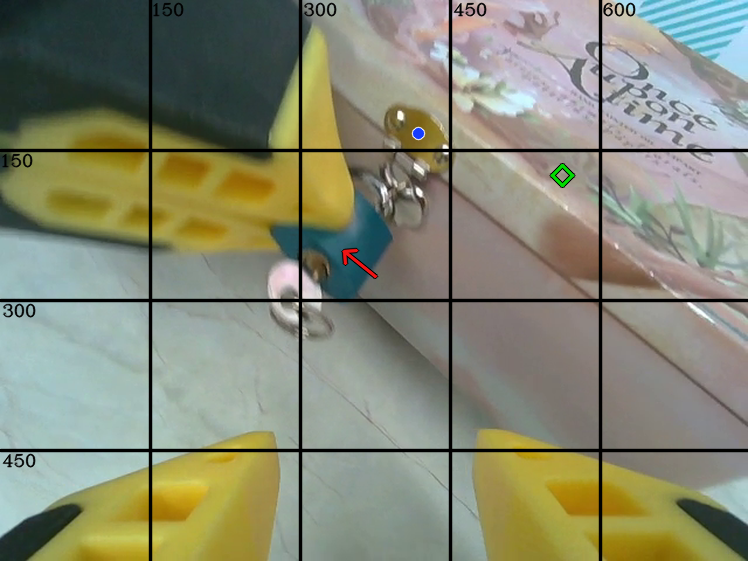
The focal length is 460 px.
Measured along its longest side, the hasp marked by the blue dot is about 0.9 inches.
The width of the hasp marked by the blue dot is 0.5 inches.
